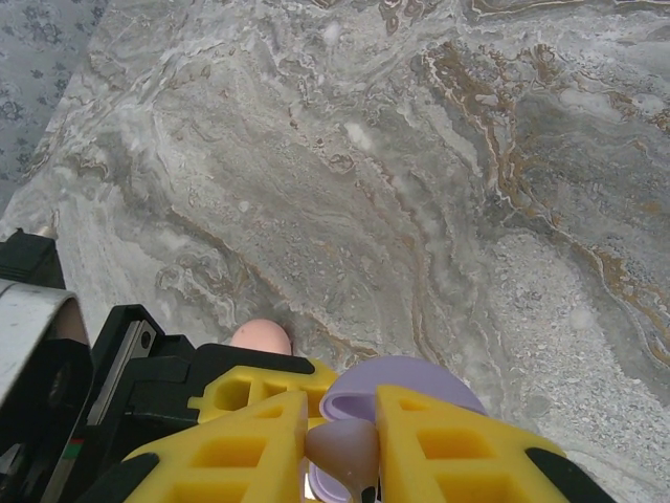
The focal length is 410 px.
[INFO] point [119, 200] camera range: 0.424 m
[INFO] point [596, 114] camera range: 0.254 m
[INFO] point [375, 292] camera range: 0.286 m
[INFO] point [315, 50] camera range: 0.363 m
